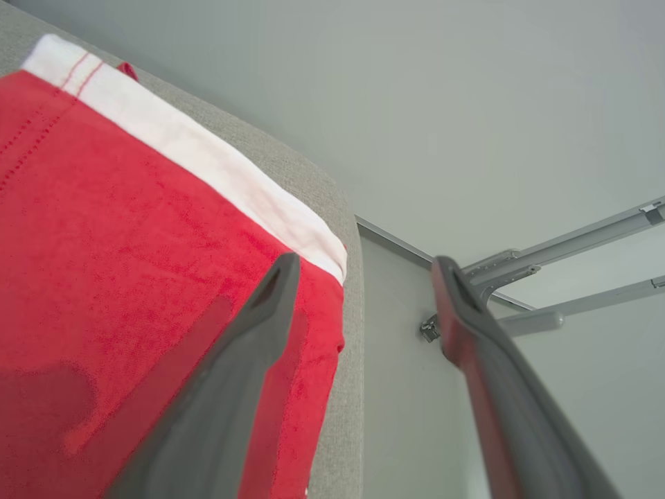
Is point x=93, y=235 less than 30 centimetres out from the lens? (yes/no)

yes

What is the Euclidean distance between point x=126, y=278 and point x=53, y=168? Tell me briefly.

About 5.4 centimetres apart.

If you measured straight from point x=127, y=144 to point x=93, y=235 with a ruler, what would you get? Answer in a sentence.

My estimate is 5.0 centimetres.

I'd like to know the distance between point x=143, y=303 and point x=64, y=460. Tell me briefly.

About 6.1 centimetres, straight-line.

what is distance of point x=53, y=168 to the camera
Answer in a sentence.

It's roughly 15.0 centimetres from the lens.

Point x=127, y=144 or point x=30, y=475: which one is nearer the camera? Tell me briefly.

Going with point x=30, y=475.

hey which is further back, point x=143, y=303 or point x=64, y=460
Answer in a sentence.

Point x=143, y=303 is the farther one.

